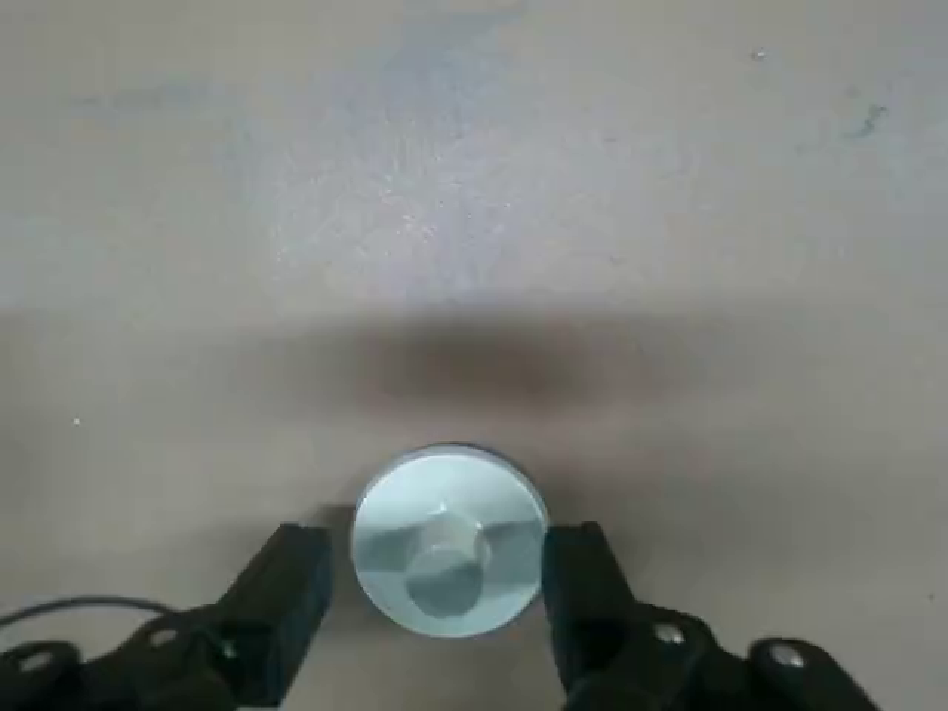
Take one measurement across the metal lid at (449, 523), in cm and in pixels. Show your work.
True span ~ 5.9 cm
Edges: (436, 635), (459, 444)
Span in the image = sqrt((459 - 436)**2 + (635 - 444)**2) = 192 px
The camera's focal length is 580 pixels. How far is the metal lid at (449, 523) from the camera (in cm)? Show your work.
Distance = focal length * true span / span in the image = 580 * 5.9 / 192 = 17.8 cm
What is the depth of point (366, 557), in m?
0.173
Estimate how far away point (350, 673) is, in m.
0.187
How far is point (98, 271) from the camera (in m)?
0.170
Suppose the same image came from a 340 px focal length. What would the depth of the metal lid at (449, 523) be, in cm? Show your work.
Distance = focal length * true span / span in the image = 340 * 5.9 / 192 = 10.4 cm
